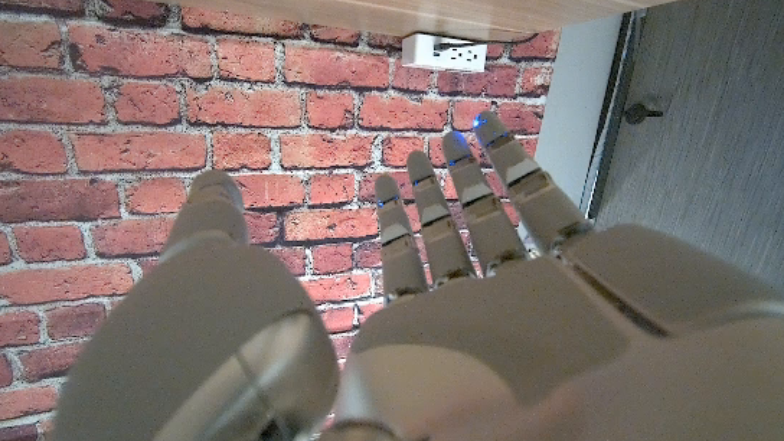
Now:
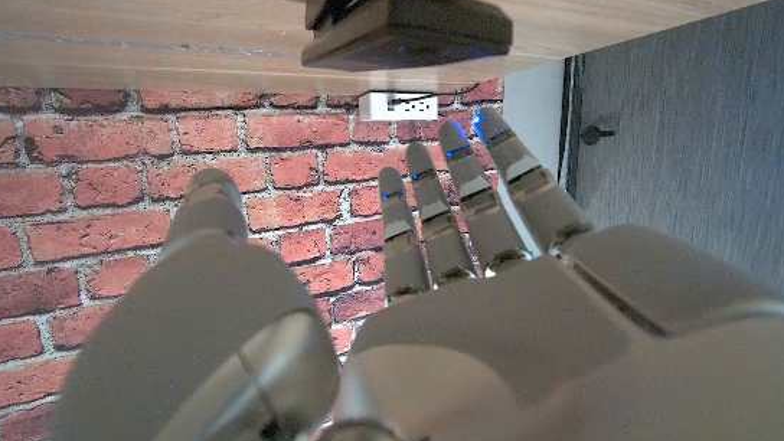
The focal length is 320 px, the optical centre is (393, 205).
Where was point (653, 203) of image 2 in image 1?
[692, 193]
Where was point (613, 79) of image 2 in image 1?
[672, 54]
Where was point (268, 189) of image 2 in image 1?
[302, 127]
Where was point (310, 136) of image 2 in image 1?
[349, 76]
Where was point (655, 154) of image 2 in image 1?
[704, 141]
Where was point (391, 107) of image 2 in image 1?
[437, 52]
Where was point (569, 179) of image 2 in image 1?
[604, 159]
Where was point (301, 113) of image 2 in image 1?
[342, 50]
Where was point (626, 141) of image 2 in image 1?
[674, 124]
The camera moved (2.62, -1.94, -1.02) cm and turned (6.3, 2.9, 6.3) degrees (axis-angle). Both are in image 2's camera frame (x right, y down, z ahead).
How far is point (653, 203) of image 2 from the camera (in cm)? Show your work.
In image 1: (692, 193)
Lens distortion: small
Corrected for the turn = (692, 193) rotated by (-6.3, -2.9, -6.3) degrees = (661, 198)
Parallax in x = 661 - 653 = 8 px, too small to triangulate
Depth ≈ 136.3 cm
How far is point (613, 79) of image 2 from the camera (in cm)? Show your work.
In image 1: (672, 54)
Lens distortion: small, but non-square pixels can throw off triangulation
Depth ≈ 148.0 cm
